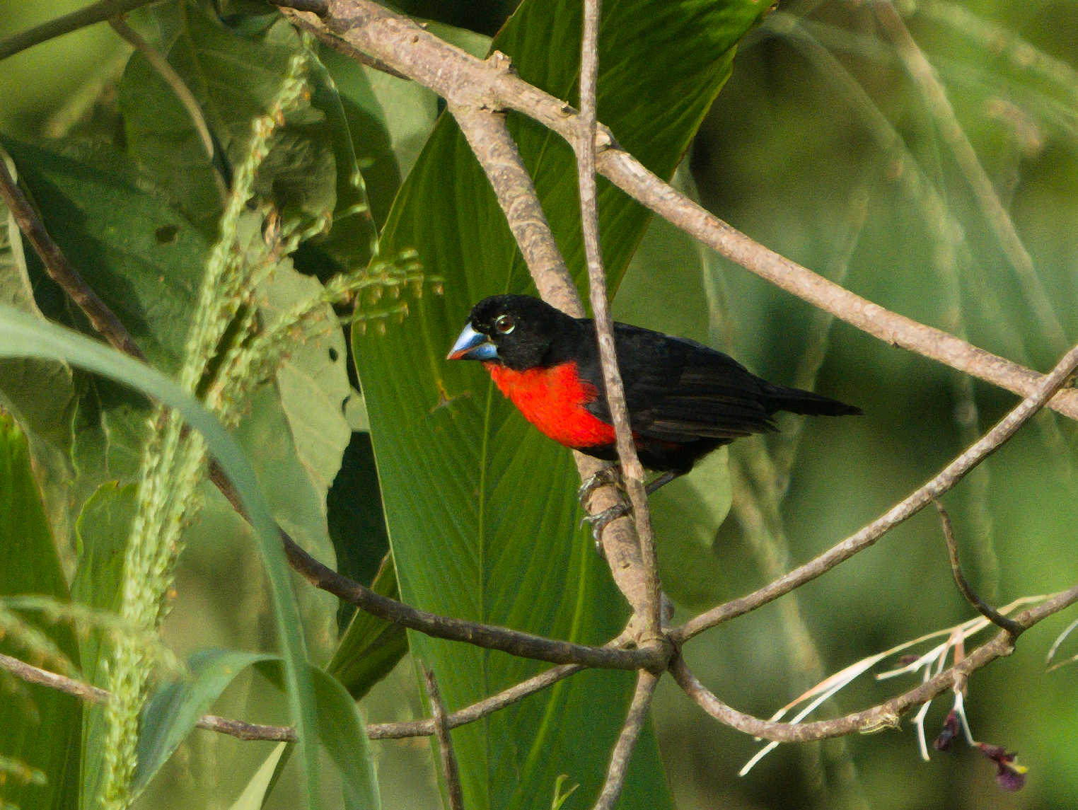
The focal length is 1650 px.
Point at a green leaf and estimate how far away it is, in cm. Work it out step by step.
Location: (230, 115)
Edges: (135, 55), (374, 230)
Size in the image = √((374 - 135)² + (230 - 55)²) = 296 px
True size ≈ 9.7 cm
Depth = focal length · true size / size in the image = 1650 · 9.7 / 296 = 54.1 cm
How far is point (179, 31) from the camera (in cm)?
53.5
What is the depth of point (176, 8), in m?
0.539
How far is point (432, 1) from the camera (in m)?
0.619
